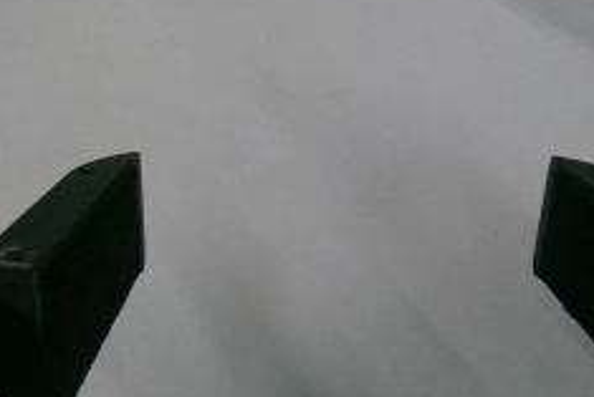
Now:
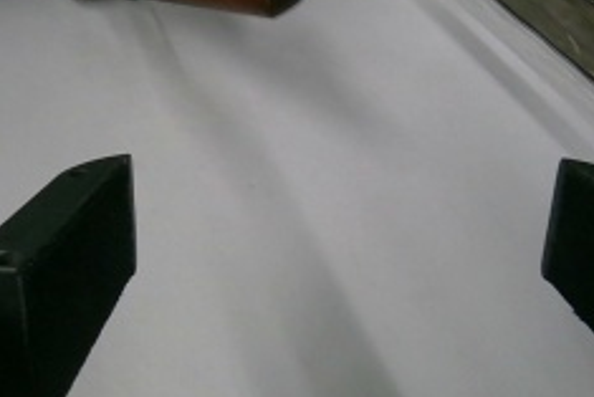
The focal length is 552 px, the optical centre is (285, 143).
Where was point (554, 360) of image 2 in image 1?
[463, 120]
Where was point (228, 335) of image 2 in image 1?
[155, 161]
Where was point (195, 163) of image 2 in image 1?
[98, 34]
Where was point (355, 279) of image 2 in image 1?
[272, 95]
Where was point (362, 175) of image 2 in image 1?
[266, 17]
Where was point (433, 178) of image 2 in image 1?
[332, 8]
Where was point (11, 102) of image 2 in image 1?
out of view
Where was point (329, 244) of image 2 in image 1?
[243, 72]
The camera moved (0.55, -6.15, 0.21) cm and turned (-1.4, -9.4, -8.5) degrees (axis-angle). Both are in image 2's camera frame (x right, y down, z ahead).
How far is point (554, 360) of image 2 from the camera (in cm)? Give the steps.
Same point in image 1: (463, 120)
Lens distortion: small
Without the rotation = (463, 120) rotated by (1.4, 9.4, 8.5) degrees = (572, 140)
Parallax in y = 140 - 360 = -220 px
Pixels from centre = 140 - 143 = -3 px
Depth = (focal length * move down - pixels from centre * move ahead) / parallax = (552 * (-6.15) - (-3) * 0.21) / (-220) = (-3394.8 - (-0.63)) / (-220) = -3394.17 / (-220) = 15.4 cm
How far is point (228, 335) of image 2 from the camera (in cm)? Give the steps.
Same point in image 1: (155, 161)
Lens distortion: small
Without the rotation = (155, 161) rotated by (1.4, 9.4, 8.5) degrees = (247, 135)
Parallax in y = 135 - 335 = -200 px
Pixels from centre = 135 - 143 = -8 px
Depth = (focal length * move down - pixels from centre * move ahead) / parallax = (552 * (-6.15) - (-8) * 0.21) / (-200) = (-3394.8 - (-1.68)) / (-200) = -3393.12 / (-200) = 17.0 cm
